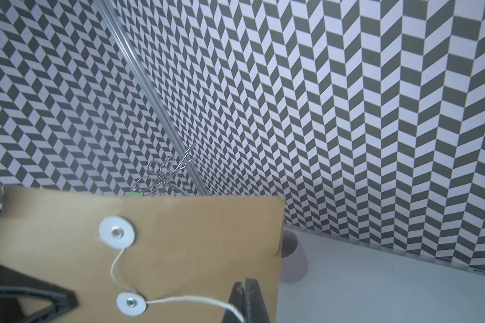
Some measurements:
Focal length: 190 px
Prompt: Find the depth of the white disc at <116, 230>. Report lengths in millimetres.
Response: Approximately 144 mm.

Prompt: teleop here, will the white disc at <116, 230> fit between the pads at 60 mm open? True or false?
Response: True.

